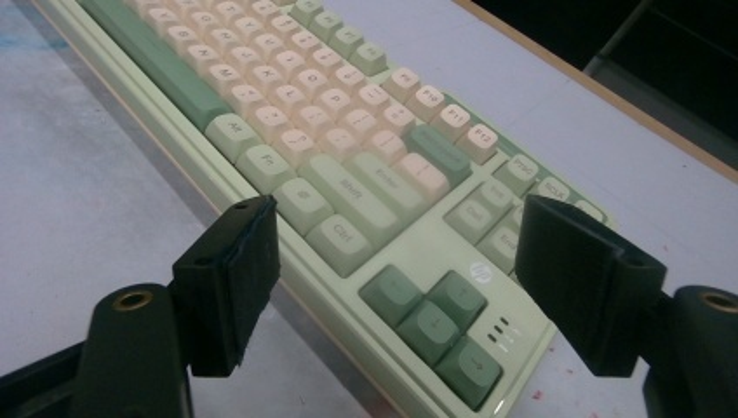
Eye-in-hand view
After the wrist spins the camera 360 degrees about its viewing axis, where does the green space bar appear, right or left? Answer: Left.
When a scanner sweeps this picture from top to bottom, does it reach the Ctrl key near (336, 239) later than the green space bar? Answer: Yes.
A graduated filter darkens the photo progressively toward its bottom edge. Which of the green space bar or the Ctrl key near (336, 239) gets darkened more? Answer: The Ctrl key.
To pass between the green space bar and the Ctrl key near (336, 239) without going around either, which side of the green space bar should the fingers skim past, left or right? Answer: Right.
